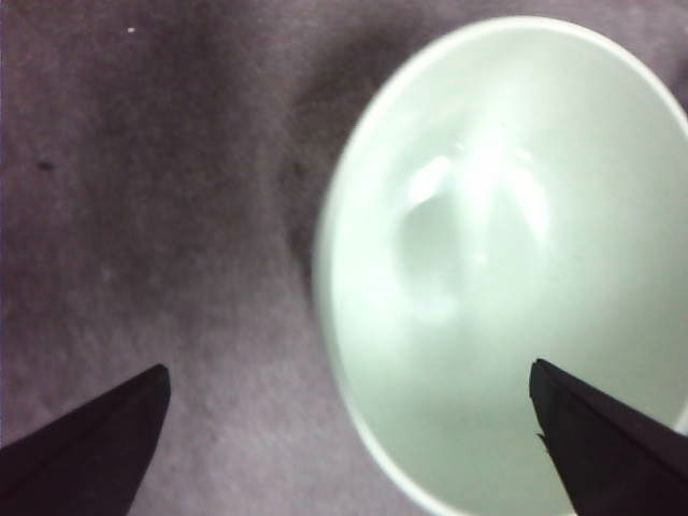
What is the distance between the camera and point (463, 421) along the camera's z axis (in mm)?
159

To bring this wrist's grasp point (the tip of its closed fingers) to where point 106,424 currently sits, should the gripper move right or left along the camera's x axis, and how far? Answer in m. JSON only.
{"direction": "left", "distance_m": 0.049}

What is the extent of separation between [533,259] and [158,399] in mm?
139

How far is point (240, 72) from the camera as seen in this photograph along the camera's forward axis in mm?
158

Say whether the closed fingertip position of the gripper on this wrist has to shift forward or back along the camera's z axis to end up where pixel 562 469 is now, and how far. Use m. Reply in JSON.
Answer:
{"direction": "back", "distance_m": 0.017}

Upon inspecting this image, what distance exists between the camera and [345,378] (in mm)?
119

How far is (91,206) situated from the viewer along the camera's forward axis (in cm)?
14.4

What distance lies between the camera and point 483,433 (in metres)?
0.159

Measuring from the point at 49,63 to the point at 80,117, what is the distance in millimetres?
17

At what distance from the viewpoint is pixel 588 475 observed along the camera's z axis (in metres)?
0.097

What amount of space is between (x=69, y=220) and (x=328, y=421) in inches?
4.09

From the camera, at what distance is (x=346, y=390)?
11.8cm

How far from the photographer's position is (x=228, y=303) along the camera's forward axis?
158mm

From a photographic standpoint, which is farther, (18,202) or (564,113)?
(564,113)

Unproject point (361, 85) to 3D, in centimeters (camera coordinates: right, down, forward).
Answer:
(0.3, -6.1, 17.2)

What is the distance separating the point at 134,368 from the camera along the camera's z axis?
5.86 inches

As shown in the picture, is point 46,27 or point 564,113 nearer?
point 46,27

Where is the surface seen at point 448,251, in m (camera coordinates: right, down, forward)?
(0.035, -0.003, 0.175)

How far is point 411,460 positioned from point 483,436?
0.133 ft

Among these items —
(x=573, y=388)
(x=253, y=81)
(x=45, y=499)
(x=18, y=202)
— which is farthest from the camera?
(x=253, y=81)

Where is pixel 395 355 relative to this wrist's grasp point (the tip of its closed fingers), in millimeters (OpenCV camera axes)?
(13, 2, 38)

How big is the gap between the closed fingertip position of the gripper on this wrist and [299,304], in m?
0.049

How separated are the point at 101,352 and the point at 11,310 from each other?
0.027 m

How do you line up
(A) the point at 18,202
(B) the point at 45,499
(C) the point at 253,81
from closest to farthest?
(B) the point at 45,499, (A) the point at 18,202, (C) the point at 253,81

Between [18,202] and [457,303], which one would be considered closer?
[18,202]

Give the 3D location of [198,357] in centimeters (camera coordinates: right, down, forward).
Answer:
(-4.9, 3.1, 15.5)
